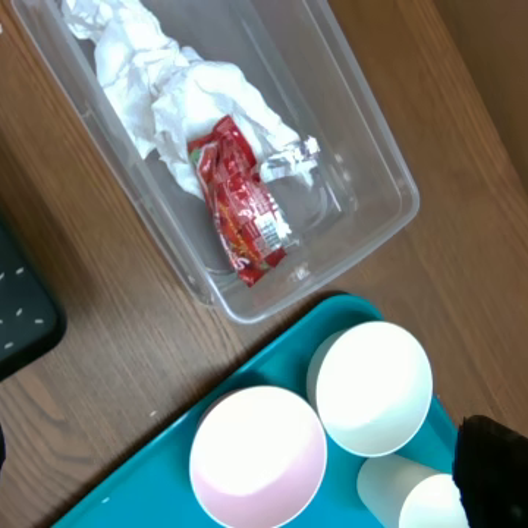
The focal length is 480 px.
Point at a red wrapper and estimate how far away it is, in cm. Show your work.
Location: (241, 198)
Edge pixels: (208, 134), (269, 267)
Size in pixels = √((269 - 208)² + (267 - 134)²) = 146 px
True size ≈ 12.5 cm
Distance = focal length · true size / size in pixels = 480 · 12.5 / 146 = 41.1 cm
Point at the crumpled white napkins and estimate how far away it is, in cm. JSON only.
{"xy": [150, 74], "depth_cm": 37.3}
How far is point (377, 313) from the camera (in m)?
0.474
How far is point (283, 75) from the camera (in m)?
0.449
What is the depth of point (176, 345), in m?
0.425
